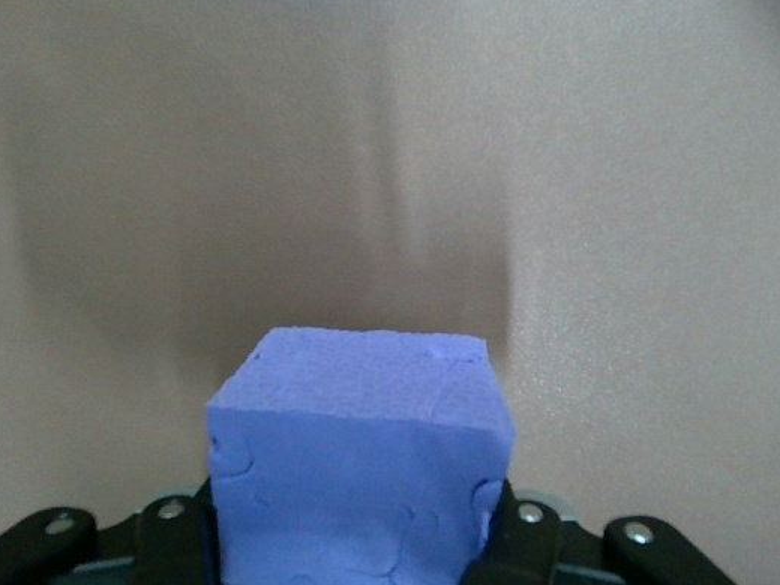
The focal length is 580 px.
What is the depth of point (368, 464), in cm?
10.8
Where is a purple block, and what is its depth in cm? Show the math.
Pixel: (360, 450)
Edges: (210, 470), (506, 470)
Apparent size = 506 − 210 = 296 px
Actual size ≈ 5.6 cm
Distance = focal length × actual size / apparent size = 580 × 5.6 / 296 = 11.0 cm
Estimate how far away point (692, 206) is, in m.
0.169
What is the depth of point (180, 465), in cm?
18.6
